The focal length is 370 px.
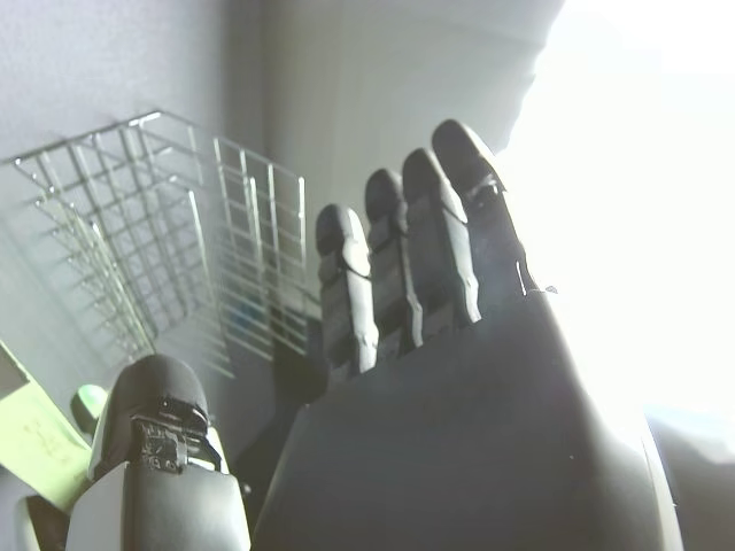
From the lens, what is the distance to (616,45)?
0.300 m

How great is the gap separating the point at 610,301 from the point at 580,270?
0.063m

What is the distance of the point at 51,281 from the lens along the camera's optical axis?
0.958 feet

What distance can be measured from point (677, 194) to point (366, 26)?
0.342m

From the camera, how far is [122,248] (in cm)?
33.4

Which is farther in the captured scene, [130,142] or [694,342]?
[694,342]

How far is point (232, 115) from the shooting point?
38.6 cm

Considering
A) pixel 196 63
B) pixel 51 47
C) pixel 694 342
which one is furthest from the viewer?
pixel 694 342

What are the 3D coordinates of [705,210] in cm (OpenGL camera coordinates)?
(31.4, 7.5, -36.5)

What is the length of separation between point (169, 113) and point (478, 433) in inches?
14.59

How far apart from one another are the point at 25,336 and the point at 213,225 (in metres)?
0.193

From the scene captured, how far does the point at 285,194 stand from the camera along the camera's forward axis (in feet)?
1.602

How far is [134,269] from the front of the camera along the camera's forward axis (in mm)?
356

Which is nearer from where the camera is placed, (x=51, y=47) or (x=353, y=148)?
(x=51, y=47)

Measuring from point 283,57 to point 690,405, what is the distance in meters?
0.719

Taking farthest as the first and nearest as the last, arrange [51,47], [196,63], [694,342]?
[694,342] > [196,63] > [51,47]

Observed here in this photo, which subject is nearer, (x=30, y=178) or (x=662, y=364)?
(x=30, y=178)

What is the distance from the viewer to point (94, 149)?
0.277 meters

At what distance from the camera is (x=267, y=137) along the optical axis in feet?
1.468

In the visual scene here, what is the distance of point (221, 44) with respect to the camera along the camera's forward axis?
338 millimetres

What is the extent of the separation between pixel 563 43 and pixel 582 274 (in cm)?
24.9

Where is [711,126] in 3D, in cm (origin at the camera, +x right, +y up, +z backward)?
(28.0, 13.8, -31.7)

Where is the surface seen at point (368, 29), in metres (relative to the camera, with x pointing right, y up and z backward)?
(-0.020, 0.247, -0.357)
